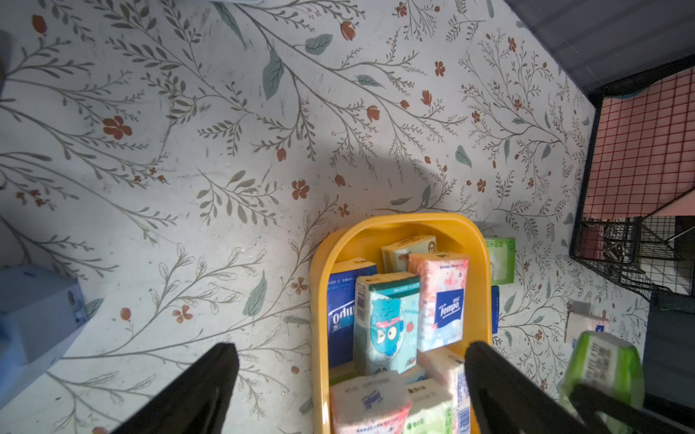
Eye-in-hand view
finger-to-green packet at (500, 246) gap: 25 cm
gripper lateral delta to the yellow storage box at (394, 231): 5 cm right
